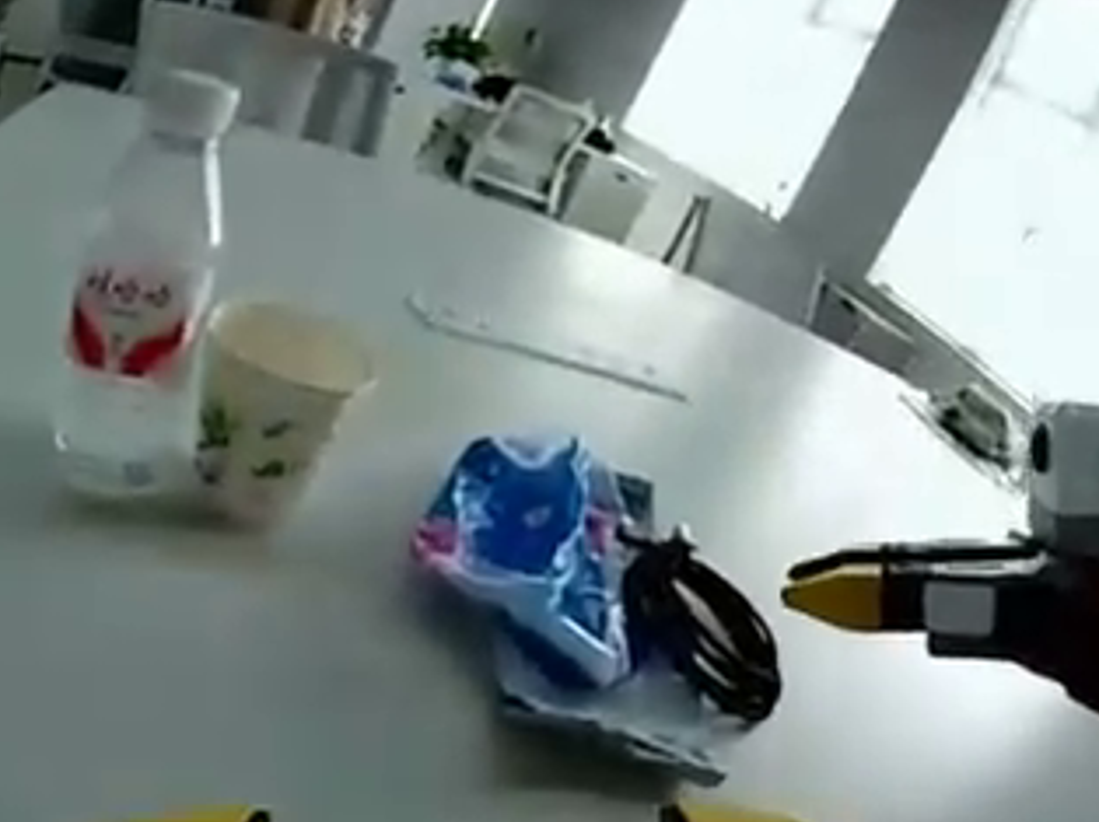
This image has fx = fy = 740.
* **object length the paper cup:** 9 cm
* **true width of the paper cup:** 6 cm
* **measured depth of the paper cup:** 27 cm
